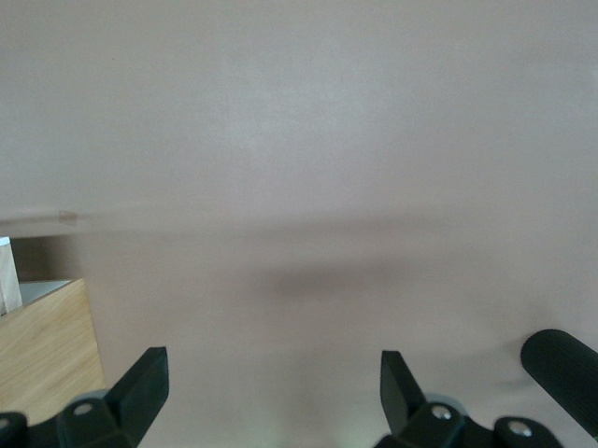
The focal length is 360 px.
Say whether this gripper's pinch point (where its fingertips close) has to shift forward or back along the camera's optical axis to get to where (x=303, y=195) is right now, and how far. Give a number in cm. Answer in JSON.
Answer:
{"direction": "forward", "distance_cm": 40.6}

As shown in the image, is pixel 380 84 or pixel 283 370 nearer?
pixel 380 84

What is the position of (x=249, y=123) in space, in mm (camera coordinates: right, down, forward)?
(-78, -155, 551)

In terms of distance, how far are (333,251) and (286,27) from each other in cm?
34.5

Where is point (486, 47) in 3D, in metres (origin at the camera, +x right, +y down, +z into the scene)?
(0.270, -0.261, 0.523)

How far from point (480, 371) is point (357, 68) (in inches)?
21.45

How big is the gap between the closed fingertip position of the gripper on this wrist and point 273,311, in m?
0.454

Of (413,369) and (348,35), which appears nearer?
(348,35)

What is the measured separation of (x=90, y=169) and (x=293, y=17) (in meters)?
0.391

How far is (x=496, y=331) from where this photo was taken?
1.991 feet

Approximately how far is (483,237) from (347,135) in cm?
27.3

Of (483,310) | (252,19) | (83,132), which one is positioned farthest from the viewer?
(483,310)

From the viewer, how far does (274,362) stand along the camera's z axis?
626 millimetres

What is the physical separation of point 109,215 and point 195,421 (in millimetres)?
398

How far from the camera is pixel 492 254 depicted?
0.582 m

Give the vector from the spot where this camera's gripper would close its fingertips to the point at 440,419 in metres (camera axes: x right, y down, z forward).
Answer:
(0.050, -0.005, -0.062)

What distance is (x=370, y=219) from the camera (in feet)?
1.887

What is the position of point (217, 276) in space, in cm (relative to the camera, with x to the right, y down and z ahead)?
(-13.9, 8.5, 59.8)

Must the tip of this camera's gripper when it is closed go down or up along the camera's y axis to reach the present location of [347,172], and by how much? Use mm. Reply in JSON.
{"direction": "up", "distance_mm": 143}

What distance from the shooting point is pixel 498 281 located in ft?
1.936

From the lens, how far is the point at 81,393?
1.898 ft

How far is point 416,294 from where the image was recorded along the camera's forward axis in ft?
1.959

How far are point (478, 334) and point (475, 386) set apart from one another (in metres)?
0.099

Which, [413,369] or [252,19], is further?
[413,369]

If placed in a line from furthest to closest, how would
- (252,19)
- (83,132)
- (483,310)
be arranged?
1. (483,310)
2. (83,132)
3. (252,19)

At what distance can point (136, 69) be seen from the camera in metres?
0.539

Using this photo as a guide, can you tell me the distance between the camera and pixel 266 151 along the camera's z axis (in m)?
0.558
